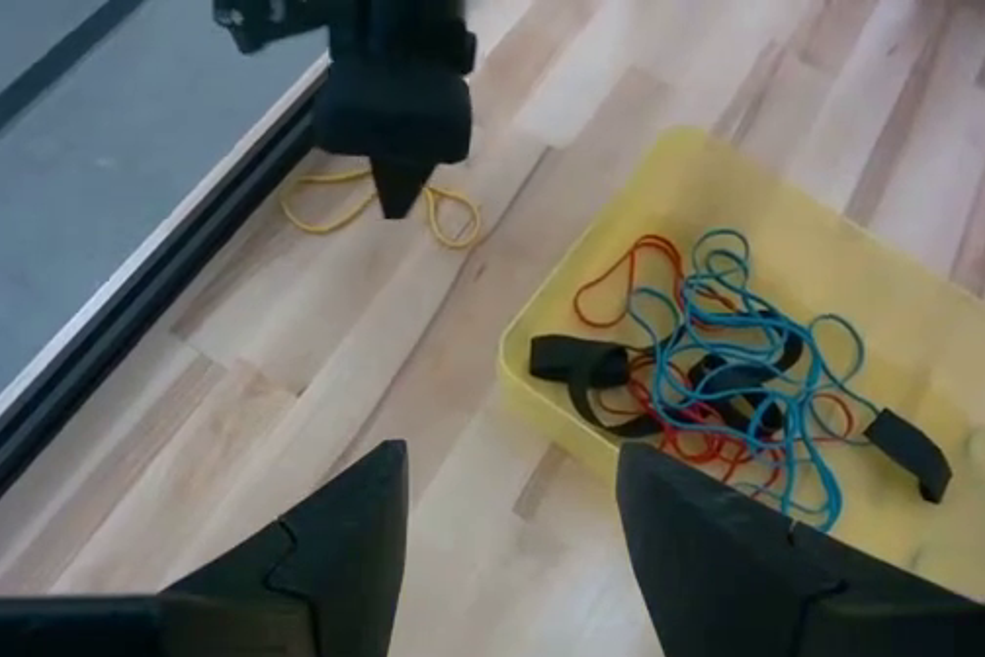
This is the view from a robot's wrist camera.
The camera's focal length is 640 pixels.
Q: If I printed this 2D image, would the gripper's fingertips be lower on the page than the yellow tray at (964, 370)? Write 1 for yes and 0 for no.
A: 1
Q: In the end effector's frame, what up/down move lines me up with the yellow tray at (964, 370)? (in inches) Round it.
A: down by 3 in
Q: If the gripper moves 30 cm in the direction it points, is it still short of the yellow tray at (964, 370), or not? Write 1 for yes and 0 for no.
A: 0
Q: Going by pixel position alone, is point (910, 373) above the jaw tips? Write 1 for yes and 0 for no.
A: 1
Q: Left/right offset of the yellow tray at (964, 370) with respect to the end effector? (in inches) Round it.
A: right by 12 in
